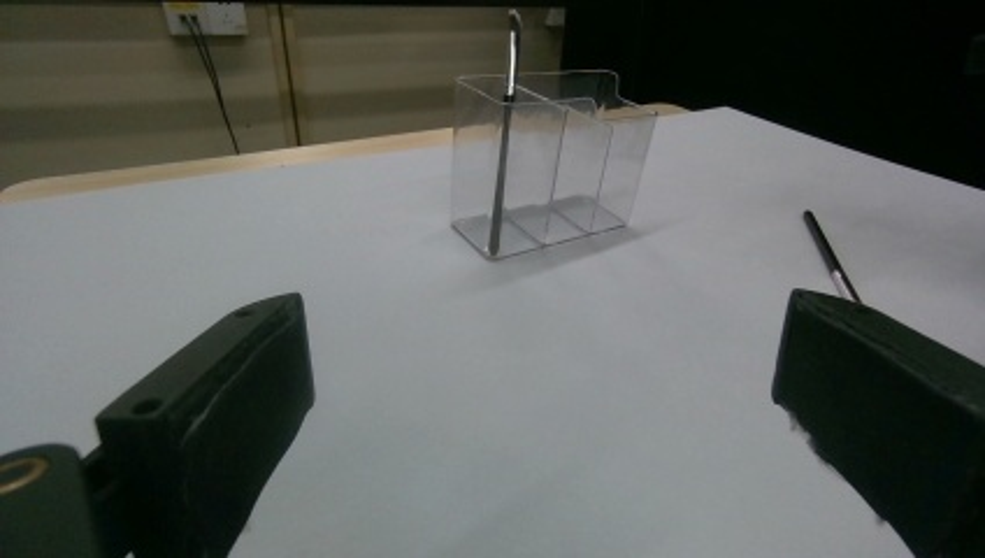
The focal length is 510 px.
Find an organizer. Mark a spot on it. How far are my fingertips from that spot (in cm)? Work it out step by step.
Where the fingertips would meet: at (536, 312), depth ≈ 11.4 cm
Organizer: at (572, 147), depth ≈ 30.7 cm
Ahead = object depth − fingertip depth = 30.7 − 11.4 = 19.3 cm
Right of the fingertips ≈ 3.9 cm
Down from the fingertips ≈ -8.7 cm
Straight-line distance = √(ahead² + right² + down²) = √(19.3² + 3.9² + (-8.7)²) = 21.5 cm
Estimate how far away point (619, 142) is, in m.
0.327
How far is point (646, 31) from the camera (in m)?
1.436
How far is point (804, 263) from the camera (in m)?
0.357
